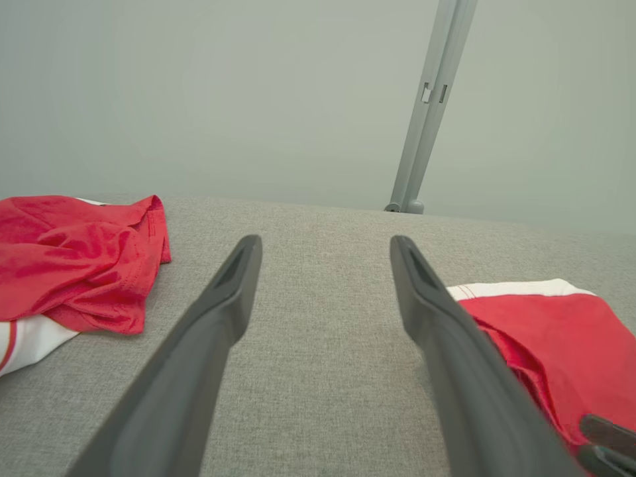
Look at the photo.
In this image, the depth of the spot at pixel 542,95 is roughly 24.9 in.
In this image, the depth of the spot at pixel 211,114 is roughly 24.7 in.
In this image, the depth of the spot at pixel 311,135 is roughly 25.8 in.
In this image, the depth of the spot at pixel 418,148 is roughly 27.1 in.
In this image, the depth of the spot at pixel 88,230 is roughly 10.4 in.
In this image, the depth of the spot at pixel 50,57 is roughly 22.0 in.
